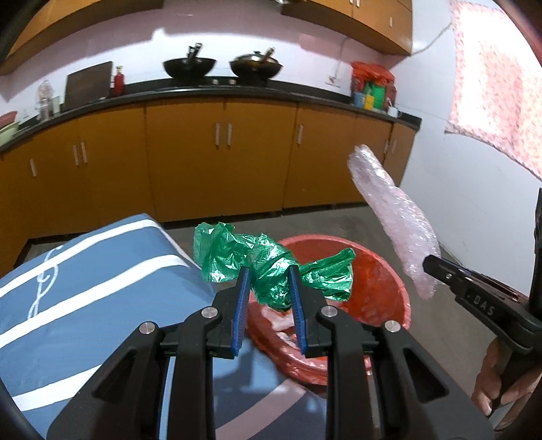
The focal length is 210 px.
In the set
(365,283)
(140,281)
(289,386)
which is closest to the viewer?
(289,386)

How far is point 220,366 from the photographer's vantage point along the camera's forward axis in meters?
0.19

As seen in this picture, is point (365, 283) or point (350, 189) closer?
point (365, 283)

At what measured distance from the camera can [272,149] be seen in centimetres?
105.9

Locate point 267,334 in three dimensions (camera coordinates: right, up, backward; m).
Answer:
(-0.004, -0.141, -0.228)

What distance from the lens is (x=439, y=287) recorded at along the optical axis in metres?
0.92

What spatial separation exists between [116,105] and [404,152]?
194.1cm

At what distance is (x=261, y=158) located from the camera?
3.503ft

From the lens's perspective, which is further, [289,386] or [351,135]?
[351,135]

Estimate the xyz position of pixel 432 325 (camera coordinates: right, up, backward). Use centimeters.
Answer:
(81.3, -53.1, -70.7)

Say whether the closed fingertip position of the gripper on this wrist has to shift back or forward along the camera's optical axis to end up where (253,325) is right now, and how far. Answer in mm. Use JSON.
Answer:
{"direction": "forward", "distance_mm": 111}

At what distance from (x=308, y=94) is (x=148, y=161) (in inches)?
51.06

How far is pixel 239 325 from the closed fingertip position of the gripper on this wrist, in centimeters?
5.9

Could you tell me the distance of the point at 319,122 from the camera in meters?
1.05

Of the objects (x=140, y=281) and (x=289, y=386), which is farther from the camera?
(x=140, y=281)

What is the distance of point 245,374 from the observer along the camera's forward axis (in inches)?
7.17

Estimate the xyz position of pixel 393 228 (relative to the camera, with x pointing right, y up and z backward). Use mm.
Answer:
(124, -9, -184)

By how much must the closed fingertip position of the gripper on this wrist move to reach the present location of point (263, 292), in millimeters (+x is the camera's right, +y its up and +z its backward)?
(-4, -8, 14)

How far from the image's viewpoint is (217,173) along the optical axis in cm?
103.1

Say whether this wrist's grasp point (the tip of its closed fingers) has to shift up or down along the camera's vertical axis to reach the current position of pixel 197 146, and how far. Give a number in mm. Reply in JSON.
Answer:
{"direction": "up", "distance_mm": 385}

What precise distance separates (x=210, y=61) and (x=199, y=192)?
731 millimetres

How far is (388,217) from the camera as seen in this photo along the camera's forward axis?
18.7 cm

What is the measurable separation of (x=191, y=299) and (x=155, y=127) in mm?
858

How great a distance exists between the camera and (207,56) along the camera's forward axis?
3.471 ft

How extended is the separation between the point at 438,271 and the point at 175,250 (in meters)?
0.39

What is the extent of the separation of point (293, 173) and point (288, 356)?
42.70 inches

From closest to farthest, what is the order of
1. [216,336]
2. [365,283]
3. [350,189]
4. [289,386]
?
[216,336]
[289,386]
[365,283]
[350,189]
